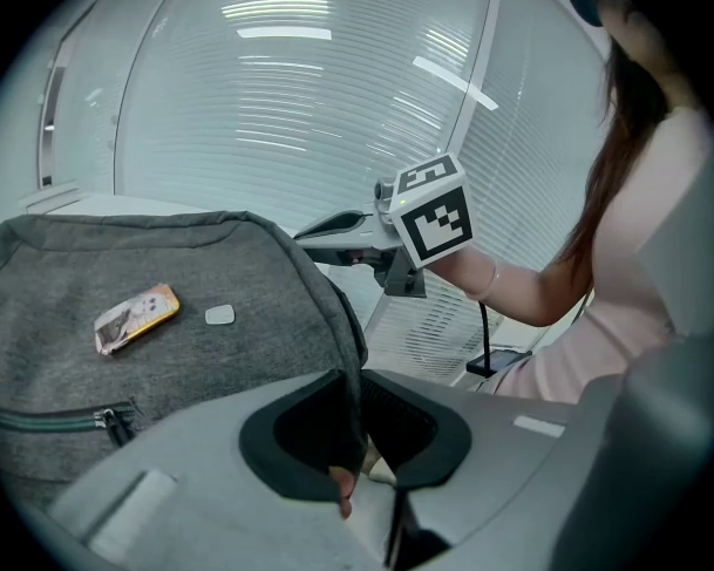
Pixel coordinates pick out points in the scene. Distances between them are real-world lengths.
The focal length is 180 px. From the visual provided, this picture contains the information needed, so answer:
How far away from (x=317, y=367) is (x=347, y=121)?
0.49 meters

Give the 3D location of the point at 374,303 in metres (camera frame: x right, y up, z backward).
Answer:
(0.060, -0.060, -0.601)

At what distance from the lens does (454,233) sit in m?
0.14

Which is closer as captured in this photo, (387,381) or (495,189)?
(387,381)

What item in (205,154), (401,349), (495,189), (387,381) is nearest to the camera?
(387,381)

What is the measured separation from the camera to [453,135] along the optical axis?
0.33m

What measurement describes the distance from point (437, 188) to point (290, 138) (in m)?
0.42

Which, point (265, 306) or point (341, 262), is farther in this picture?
point (341, 262)

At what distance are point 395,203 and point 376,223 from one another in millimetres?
47

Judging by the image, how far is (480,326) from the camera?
70.5cm

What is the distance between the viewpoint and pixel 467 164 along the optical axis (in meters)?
0.38

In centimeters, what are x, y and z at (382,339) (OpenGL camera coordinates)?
(10.5, -21.9, -69.6)

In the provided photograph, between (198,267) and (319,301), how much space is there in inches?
5.04

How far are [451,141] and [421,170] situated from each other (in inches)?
14.60

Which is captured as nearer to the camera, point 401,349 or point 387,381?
point 387,381

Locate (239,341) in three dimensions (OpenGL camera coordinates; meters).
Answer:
(-0.084, -0.041, -0.109)

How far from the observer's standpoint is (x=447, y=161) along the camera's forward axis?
12.6 centimetres

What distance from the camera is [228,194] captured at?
1.255 ft

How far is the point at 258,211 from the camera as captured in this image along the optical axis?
0.42 m

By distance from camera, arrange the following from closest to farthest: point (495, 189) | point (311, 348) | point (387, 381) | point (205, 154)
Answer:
point (387, 381)
point (311, 348)
point (205, 154)
point (495, 189)

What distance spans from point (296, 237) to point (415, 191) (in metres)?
0.14

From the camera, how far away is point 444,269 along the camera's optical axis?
0.657ft

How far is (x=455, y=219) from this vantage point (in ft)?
0.42
